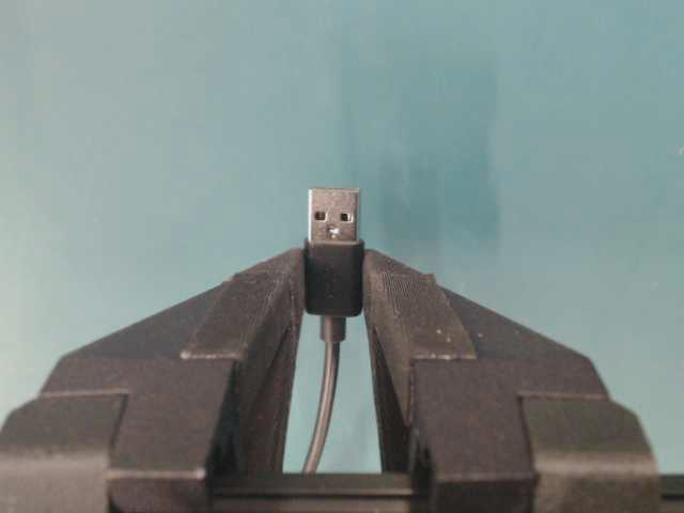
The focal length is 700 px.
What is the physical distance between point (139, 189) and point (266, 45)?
0.051 metres

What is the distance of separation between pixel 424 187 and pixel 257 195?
4.5 centimetres

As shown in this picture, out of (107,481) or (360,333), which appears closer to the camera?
(107,481)

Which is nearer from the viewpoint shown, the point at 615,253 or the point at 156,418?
the point at 156,418

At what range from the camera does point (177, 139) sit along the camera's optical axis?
185 millimetres

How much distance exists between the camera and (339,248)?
0.160 metres

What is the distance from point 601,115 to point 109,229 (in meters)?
0.133

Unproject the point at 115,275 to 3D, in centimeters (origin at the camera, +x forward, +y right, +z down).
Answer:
(19.3, -6.2, 0.2)

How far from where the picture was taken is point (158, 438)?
7.1 cm

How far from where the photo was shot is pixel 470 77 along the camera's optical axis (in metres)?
0.177

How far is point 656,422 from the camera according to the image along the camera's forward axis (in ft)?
0.633

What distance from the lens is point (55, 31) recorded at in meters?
0.180

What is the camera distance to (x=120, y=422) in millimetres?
73

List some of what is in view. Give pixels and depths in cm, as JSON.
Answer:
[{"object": "USB plug", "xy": [333, 251], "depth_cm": 16.1}]

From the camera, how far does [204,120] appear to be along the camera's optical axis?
18.3 cm

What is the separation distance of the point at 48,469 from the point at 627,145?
0.159 m

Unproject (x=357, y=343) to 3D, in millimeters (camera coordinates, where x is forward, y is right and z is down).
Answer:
(196, 6, 22)
